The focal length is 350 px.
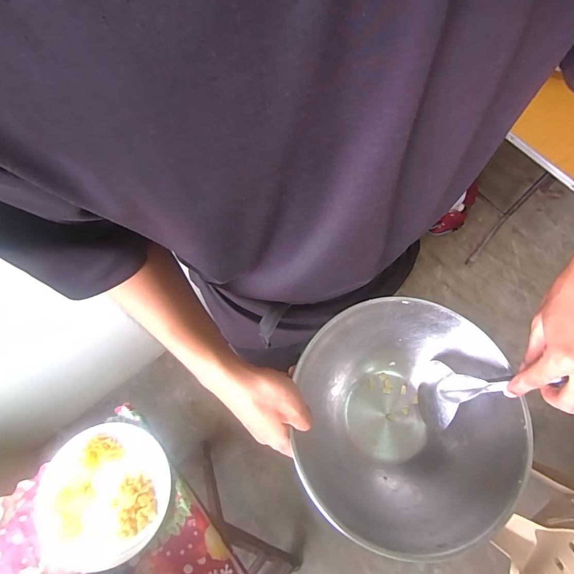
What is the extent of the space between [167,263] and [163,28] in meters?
0.25

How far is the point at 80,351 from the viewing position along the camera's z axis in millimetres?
1058

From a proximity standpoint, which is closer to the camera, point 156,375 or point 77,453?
point 77,453

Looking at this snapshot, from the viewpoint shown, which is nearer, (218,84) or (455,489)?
(218,84)

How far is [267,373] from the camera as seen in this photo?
0.32 metres

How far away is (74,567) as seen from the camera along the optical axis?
586mm

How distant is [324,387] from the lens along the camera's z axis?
16.55 inches

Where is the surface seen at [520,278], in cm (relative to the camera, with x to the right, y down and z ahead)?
(95.6, -3.3, 133.2)

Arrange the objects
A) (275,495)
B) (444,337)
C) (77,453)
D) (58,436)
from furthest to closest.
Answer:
(58,436)
(275,495)
(77,453)
(444,337)

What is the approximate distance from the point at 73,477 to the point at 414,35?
784mm

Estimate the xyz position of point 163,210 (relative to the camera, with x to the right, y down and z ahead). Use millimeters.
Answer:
(-75, -47, 222)

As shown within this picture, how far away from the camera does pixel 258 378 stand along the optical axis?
31.5cm

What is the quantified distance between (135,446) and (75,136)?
0.58 metres

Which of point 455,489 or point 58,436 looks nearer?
point 455,489

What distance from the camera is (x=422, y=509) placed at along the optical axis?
0.35m

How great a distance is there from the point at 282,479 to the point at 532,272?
1.26m

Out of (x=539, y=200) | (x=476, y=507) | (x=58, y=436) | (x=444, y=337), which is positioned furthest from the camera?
(x=539, y=200)

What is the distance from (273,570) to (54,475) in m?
0.80

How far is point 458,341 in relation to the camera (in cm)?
39.5

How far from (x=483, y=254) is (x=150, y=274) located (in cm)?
142.5

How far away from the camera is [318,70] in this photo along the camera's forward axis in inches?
6.29

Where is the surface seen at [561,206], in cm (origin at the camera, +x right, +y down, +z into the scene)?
(121.8, -35.2, 142.7)

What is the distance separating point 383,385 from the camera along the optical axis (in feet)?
1.44
